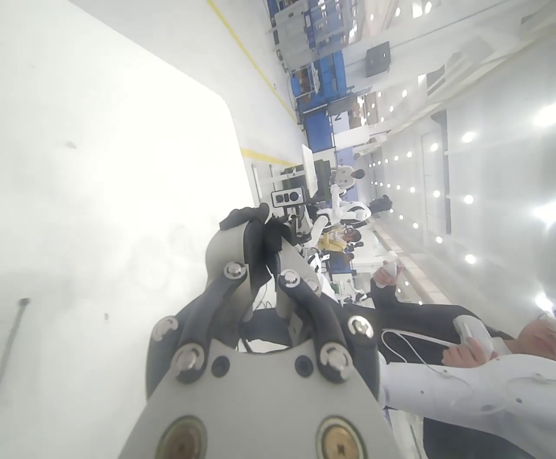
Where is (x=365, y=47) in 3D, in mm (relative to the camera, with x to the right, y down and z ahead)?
(2256, -4130, 4436)

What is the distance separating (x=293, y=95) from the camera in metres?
5.01

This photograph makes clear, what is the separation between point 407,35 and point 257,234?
256.79 inches

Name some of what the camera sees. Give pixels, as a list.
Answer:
- zip tie (12, 334)

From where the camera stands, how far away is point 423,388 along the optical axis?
37.6 centimetres

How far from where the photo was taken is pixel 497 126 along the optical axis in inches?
154.12

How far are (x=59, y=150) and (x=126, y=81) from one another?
16.6 centimetres

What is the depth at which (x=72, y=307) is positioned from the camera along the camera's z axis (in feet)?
0.69

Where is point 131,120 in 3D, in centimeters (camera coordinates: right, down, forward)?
(-21.3, -16.9, 30.4)

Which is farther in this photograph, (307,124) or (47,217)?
(307,124)

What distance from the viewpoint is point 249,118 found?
2.47 meters

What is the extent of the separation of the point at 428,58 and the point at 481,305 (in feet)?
18.32

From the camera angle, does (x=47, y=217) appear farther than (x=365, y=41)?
No

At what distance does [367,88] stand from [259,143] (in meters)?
4.10

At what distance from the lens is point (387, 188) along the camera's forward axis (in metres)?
6.38

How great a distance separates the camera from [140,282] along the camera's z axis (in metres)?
0.28

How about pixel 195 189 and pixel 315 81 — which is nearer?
pixel 195 189

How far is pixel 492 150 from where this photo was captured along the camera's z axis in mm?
4041
